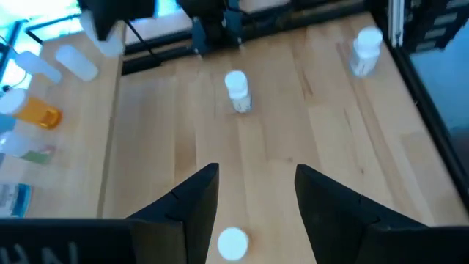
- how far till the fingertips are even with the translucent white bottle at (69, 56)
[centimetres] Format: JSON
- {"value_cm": 30.0}
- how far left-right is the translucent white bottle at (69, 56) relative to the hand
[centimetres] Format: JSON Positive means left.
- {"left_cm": 28.1}
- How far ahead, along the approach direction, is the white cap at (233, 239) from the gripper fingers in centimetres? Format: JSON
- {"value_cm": 17.7}
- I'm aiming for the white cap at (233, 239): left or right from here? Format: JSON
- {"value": "left"}
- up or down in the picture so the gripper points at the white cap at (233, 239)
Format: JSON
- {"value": "down"}
